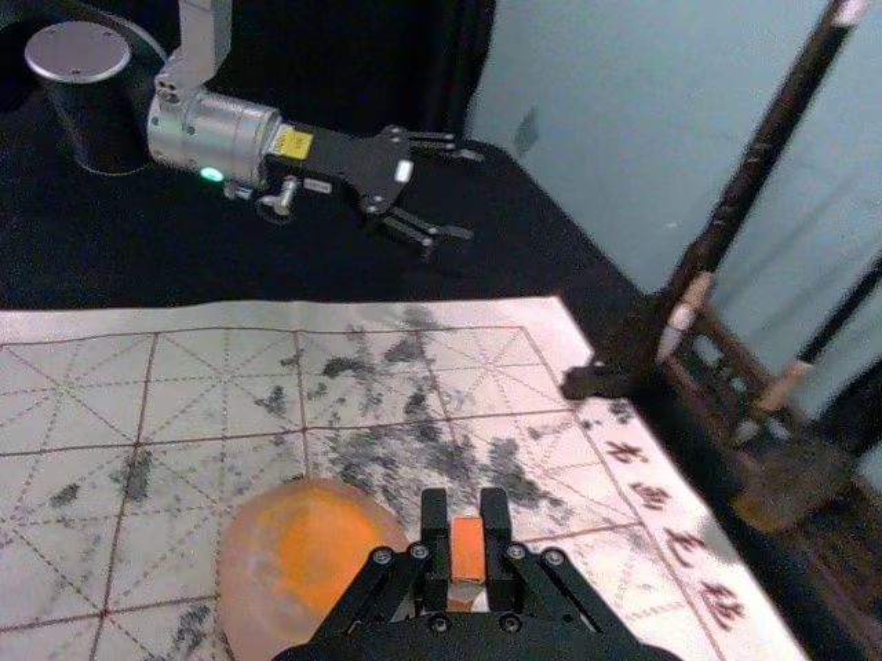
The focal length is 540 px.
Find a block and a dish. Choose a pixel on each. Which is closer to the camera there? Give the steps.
Block: pixel (469, 552), depth ~ 14.3 cm
Dish: pixel (250, 585), depth ~ 26.2 cm
Comparison: 14.3 < 26.2
Closer: block
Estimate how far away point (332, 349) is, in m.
0.419
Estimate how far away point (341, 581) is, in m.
0.269
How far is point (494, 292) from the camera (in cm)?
51.9
